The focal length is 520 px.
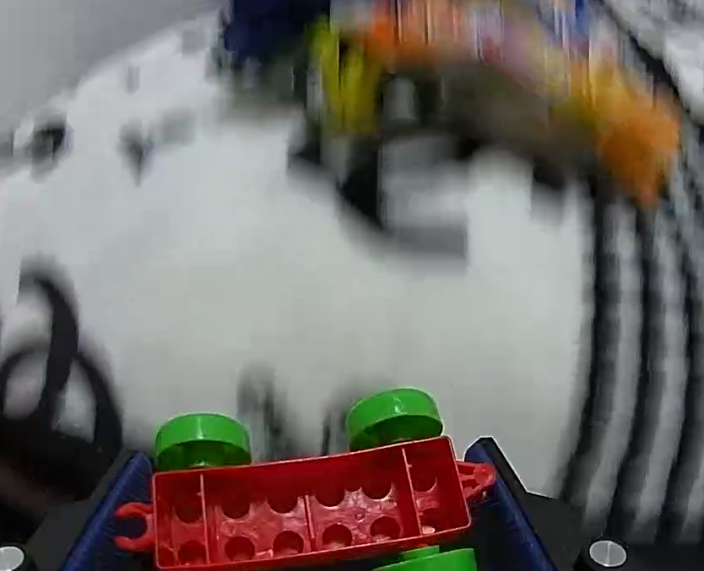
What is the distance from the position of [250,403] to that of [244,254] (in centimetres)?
5.8

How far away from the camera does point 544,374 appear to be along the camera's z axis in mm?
149

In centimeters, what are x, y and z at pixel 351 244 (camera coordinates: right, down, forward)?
(0.0, -1.5, 18.7)

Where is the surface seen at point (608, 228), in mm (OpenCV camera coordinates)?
(96, -22, 177)

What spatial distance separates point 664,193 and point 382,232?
0.416ft

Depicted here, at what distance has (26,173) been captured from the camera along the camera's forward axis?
0.274m

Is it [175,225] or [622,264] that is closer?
[622,264]

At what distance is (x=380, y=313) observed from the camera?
0.171m

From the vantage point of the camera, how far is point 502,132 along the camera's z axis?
215 mm

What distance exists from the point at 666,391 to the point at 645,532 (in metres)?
0.044

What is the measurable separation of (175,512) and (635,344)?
14.0 cm

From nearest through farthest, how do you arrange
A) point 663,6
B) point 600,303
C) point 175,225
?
point 600,303
point 175,225
point 663,6

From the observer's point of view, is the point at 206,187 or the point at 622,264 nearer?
the point at 622,264

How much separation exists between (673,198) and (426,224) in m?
0.113

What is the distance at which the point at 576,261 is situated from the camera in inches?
6.64

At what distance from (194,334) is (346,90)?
0.391 feet

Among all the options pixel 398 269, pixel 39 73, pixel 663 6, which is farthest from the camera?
pixel 39 73

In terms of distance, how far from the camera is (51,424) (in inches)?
7.11

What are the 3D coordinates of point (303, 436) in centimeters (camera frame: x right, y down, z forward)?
(-1.5, 4.8, 16.0)

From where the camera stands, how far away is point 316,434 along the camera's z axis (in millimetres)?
159

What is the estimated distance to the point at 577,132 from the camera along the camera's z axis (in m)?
0.182

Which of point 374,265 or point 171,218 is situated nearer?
point 374,265

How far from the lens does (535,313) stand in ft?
0.525
